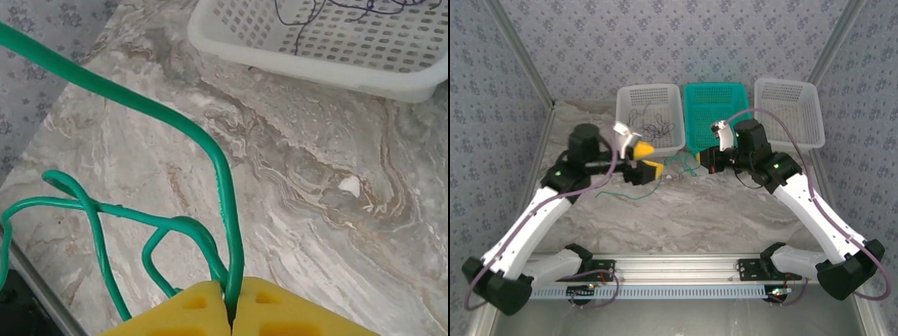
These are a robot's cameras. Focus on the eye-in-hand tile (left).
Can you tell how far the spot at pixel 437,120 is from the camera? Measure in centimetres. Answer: That's 35.5 centimetres.
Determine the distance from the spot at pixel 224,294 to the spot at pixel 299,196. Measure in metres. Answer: Around 0.322 metres.
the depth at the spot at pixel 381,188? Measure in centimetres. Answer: The camera is 36.0 centimetres from the spot at pixel 381,188.
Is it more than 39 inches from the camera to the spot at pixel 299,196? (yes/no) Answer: no
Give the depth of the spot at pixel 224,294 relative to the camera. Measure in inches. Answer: Close to 3.3 inches.
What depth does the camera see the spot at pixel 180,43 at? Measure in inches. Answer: It's 22.4 inches away.
